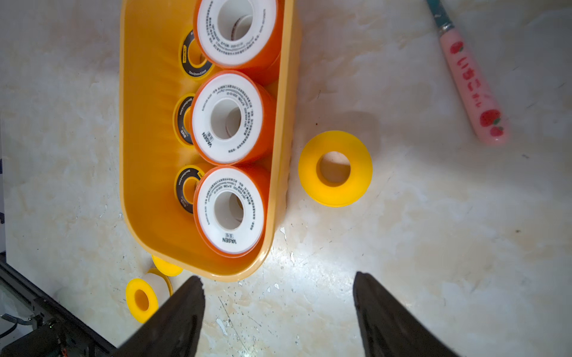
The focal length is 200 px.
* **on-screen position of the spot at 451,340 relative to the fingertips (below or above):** Below
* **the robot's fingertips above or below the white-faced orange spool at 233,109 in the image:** Below
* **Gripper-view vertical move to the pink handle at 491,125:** Up
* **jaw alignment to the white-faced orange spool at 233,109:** Left by 42 mm / up by 56 mm
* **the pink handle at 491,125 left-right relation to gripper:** Right
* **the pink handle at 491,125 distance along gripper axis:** 74 mm
